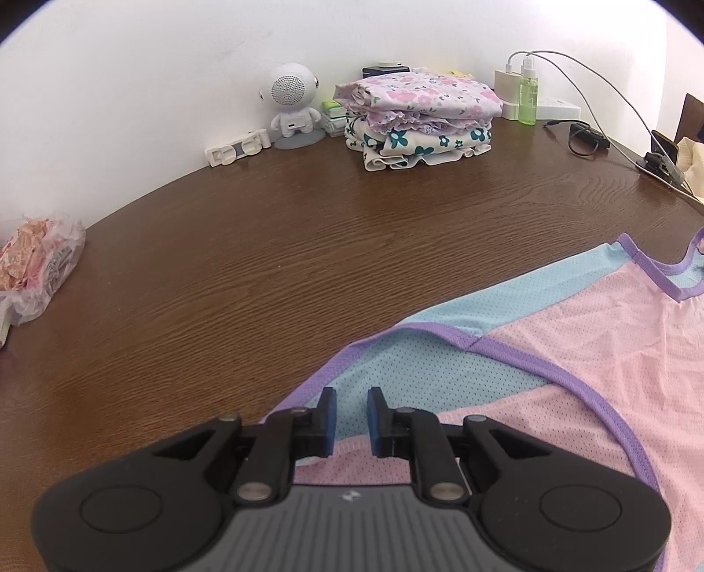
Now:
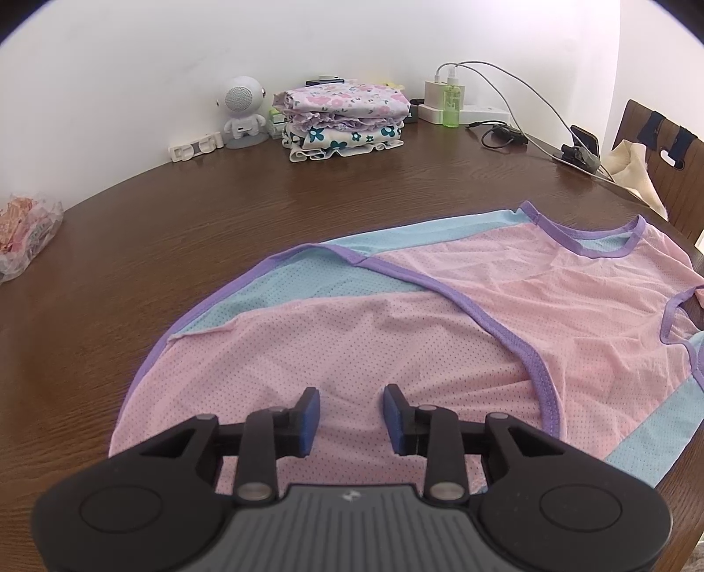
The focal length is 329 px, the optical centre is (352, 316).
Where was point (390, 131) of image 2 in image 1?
[480, 134]
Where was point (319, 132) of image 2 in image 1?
[402, 135]
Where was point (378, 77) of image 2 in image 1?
[443, 64]
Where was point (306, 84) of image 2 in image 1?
[364, 72]
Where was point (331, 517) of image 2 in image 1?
on the gripper
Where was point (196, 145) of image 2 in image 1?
[238, 146]
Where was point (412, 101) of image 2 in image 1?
hidden
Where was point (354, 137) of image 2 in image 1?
[442, 141]
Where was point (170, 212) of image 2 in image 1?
[221, 242]
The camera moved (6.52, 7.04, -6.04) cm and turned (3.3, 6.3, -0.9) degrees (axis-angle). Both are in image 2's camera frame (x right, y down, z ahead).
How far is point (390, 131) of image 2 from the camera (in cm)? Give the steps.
In image 1: (480, 134)
Lens distortion: too large to triangulate
Depth ≈ 42.0 cm
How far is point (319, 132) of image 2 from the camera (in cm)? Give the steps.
In image 1: (402, 135)
Lens distortion: too large to triangulate
Depth ≈ 39.0 cm
